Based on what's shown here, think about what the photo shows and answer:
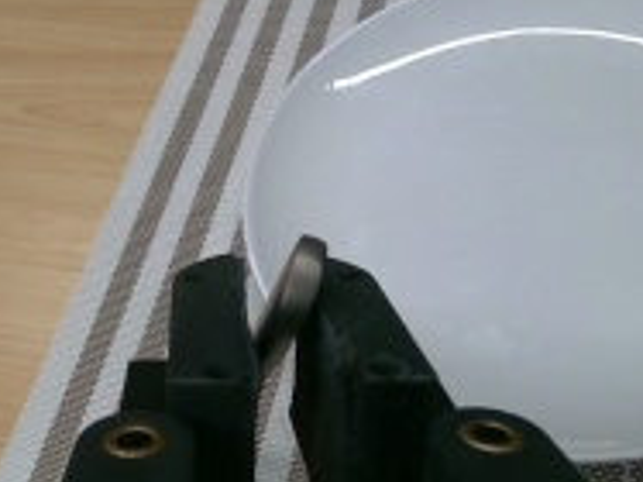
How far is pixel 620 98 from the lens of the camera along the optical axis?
11.59 inches

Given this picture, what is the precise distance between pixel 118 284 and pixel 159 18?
0.504 feet

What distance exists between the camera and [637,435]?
0.22 metres

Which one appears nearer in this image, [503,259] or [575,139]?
[503,259]

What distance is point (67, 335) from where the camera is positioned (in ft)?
0.92

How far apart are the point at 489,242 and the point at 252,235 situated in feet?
0.27

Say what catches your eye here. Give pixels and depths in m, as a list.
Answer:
- plate (596, 177): 0.279 m
- fork (300, 284): 0.095 m

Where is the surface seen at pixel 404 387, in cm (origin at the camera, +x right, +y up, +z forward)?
(0.8, -1.5, 7.6)

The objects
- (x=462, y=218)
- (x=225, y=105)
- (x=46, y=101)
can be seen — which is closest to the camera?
(x=462, y=218)

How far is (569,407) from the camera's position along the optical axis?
23.2cm

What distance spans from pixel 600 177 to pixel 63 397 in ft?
0.68

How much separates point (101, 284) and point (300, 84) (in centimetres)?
11.4

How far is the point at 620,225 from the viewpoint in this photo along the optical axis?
10.53 inches

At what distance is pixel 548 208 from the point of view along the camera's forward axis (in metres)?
0.28

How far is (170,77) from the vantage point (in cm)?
34.9

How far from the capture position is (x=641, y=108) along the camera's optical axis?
290 millimetres

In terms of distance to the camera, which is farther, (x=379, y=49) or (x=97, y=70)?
(x=97, y=70)

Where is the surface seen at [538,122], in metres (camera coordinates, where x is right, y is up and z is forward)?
(0.079, 0.044, 0.295)
